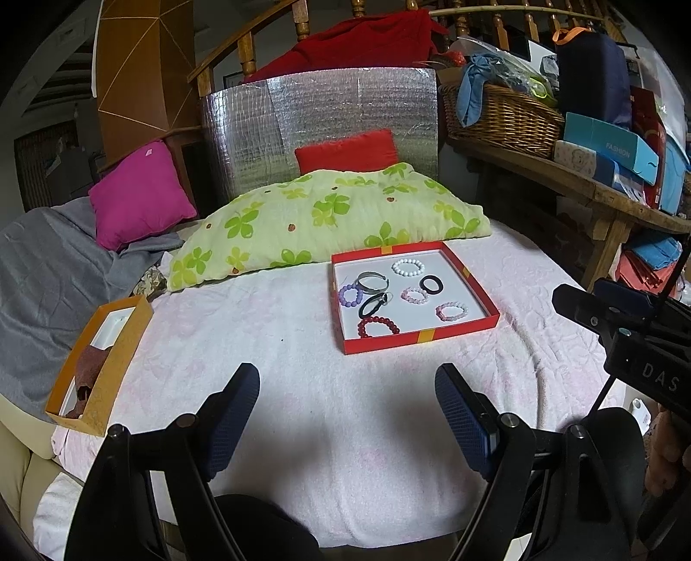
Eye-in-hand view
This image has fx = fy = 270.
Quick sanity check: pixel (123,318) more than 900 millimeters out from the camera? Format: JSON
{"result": false}
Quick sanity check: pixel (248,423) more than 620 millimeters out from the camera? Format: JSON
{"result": false}
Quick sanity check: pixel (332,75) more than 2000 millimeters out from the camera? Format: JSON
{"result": false}
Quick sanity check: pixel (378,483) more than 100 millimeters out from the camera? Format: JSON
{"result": true}
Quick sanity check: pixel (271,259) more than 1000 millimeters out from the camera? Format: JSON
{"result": false}
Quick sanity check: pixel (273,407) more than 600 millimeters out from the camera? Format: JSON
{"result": false}
